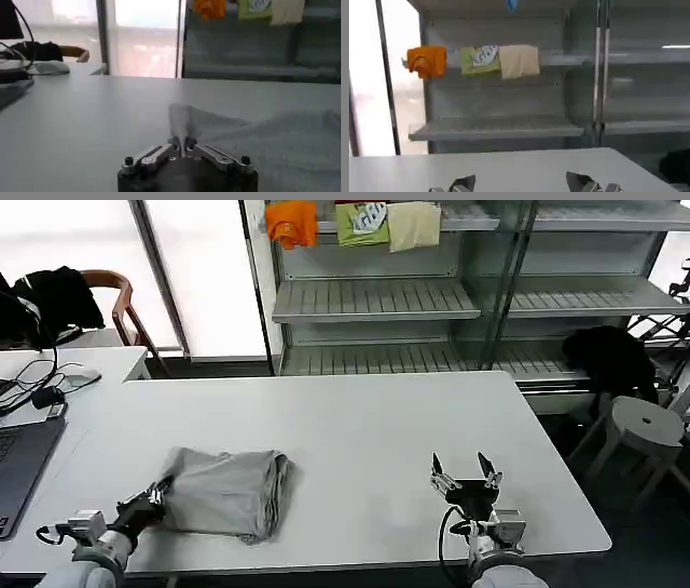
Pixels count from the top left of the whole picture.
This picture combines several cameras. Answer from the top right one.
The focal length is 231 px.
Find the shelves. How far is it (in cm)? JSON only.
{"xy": [501, 126], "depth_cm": 127.2}
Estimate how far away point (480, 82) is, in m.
1.49
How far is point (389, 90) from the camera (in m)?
1.03
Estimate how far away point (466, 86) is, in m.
1.50
